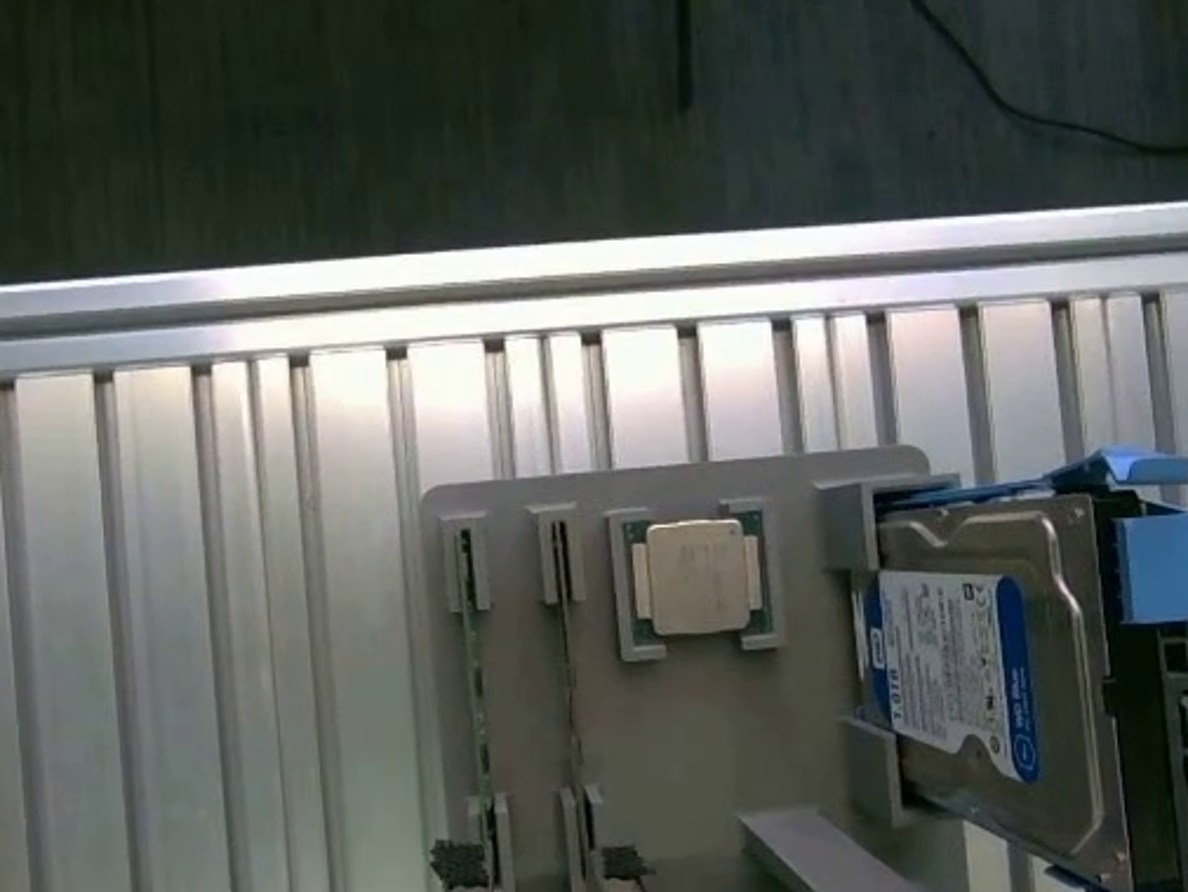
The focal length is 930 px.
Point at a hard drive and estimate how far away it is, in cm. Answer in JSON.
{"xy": [1038, 711], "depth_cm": 25.2}
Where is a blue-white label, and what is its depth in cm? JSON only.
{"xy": [949, 648], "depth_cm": 29.6}
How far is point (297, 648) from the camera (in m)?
0.374
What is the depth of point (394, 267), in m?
0.380
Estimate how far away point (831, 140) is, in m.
1.294
